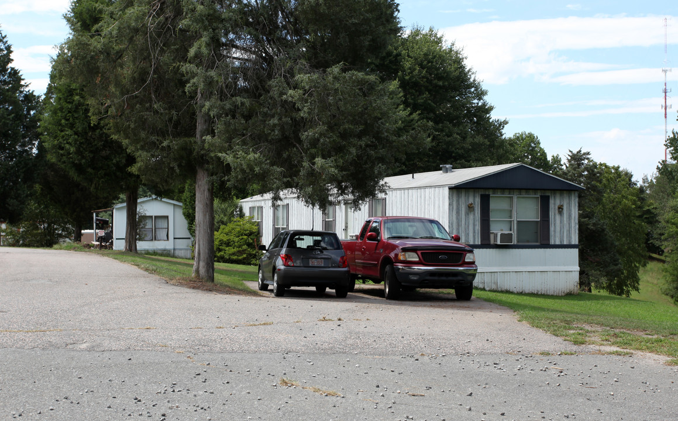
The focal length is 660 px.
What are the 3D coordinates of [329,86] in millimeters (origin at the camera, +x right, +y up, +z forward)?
(-223, 2787, 14703)

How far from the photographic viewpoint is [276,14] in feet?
54.5

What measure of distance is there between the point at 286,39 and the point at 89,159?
45.4 ft

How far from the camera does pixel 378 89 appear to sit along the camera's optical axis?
52.3 ft

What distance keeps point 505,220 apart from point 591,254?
1699cm

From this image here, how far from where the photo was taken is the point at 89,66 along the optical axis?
16469 millimetres

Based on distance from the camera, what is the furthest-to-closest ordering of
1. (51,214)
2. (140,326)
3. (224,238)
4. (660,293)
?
(660,293), (51,214), (224,238), (140,326)

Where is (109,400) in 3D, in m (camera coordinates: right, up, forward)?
(-1.95, -1.61, 5.58)

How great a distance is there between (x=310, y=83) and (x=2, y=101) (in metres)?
37.2

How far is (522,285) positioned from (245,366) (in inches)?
675

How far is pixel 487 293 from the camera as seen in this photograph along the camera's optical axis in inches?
779

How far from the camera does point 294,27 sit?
1695 cm

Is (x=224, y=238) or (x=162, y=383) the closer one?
(x=162, y=383)

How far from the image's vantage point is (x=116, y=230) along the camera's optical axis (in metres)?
40.8

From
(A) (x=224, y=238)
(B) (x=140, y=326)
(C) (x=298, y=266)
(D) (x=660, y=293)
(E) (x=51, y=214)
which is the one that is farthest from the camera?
(D) (x=660, y=293)

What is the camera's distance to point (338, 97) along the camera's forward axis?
48.5 ft

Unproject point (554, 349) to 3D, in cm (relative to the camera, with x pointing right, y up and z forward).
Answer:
(285, -184, 867)

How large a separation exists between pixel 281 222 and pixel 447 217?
45.0ft

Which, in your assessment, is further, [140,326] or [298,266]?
[298,266]

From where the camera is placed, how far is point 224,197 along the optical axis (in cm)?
1906

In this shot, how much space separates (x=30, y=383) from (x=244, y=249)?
29.2 m

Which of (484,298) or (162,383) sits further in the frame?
(484,298)

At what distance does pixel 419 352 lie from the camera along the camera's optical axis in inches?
323
